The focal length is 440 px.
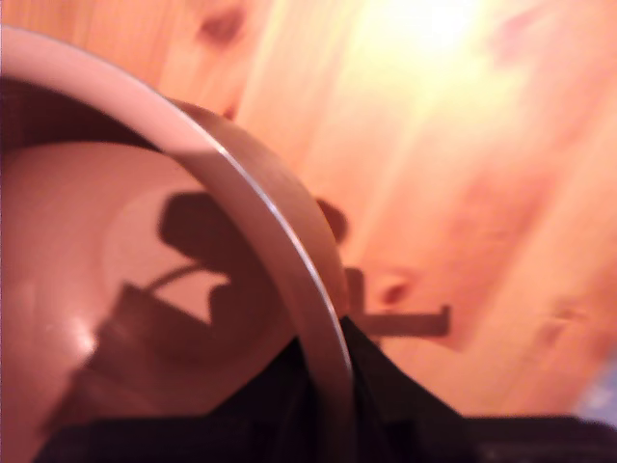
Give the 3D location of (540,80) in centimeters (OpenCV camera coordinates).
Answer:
(12.2, -8.0, 23.4)

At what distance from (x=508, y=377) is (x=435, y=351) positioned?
0.050 metres

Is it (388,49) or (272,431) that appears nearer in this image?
(272,431)

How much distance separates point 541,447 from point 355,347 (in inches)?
2.31

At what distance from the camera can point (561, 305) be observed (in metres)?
0.267

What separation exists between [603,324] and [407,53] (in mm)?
201

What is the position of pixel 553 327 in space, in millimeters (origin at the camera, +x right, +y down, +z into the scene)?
(150, 60, 271)

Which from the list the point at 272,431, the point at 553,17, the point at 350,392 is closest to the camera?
the point at 272,431

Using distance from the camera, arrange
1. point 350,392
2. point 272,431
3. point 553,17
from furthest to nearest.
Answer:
point 553,17 → point 350,392 → point 272,431

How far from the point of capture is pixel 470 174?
0.251m

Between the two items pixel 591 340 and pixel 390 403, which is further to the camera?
pixel 591 340

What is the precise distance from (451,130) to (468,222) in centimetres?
5.5

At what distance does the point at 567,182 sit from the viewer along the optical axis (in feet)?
0.809

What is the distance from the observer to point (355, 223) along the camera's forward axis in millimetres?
266

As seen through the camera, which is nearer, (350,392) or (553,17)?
(350,392)

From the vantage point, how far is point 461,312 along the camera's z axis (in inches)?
10.82

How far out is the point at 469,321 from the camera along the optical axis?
0.905 ft

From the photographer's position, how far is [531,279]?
0.867 ft

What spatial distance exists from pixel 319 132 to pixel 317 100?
0.058ft

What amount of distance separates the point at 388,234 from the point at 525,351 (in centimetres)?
11.6

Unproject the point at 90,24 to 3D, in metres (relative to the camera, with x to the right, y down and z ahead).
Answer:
(-0.127, -0.118, 0.252)

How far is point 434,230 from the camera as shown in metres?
0.262

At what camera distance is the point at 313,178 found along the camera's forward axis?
26.1 centimetres
